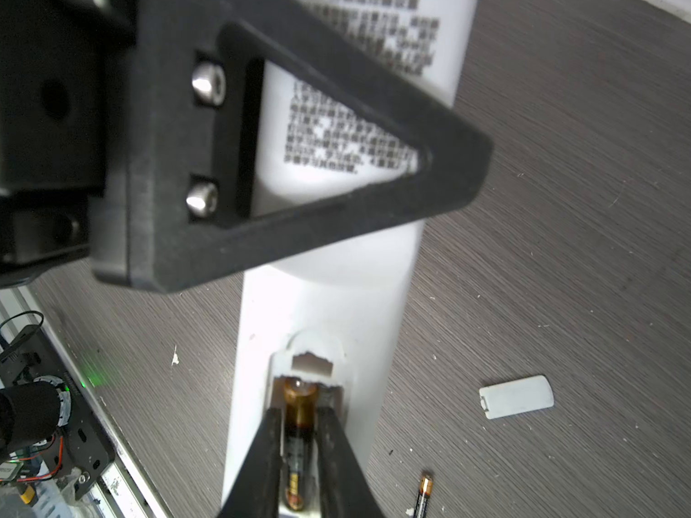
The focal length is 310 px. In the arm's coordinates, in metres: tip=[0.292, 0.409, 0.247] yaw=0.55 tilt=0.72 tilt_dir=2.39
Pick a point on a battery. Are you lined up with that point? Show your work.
Battery: at (301, 394)
Where the gripper would land, going straight down: (299, 423)
Error right in the image ~ 0.002 m
Error up in the image ~ 0.009 m
Image right, in the arm's axes = (cos(yaw), sin(yaw)) = (cos(0.55), sin(0.55)) = (0.853, 0.523)
Image up, in the arm's axes = (-sin(yaw), cos(yaw)) = (-0.523, 0.853)
Move = error right * image right + error up * image up = 0.002 * (0.853, 0.523) + 0.009 * (-0.523, 0.853) = (-0.003, 0.009) m
Goal = tip + move = (0.292, 0.409) + (-0.003, 0.009) = (0.289, 0.418) m
Length of the move = sqrt((-0.003)**2 + 0.009**2) = 0.009 m
Lined up (within 0.02 m)? 0.009 < 0.02, so yes
